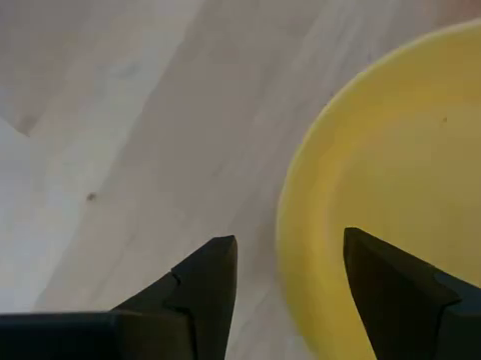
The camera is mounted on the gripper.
Q: Is the yellow mini bowl at pixel (x=435, y=150) within 4 centimetres of the gripper's line of approach? (yes/no)
A: no
Q: How far ahead of the fingertips, along the approach axis, is the yellow mini bowl at pixel (x=435, y=150)? Give it in cm. Round it. Write numbers in words.
A: four centimetres
